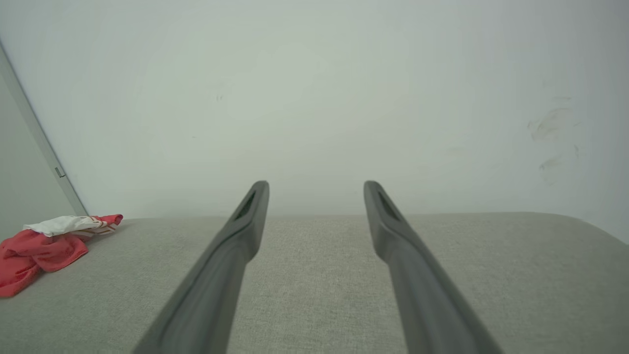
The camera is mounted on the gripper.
Relative to the camera, the point at (345, 124) sits at a depth of 0.57m.
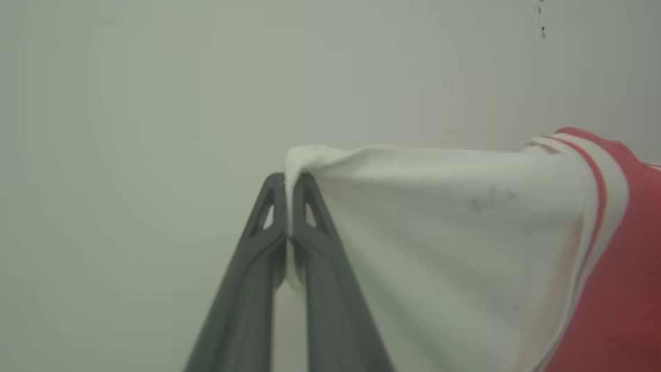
Relative to the camera, the point at (237, 157) sits at a depth of 0.29m.
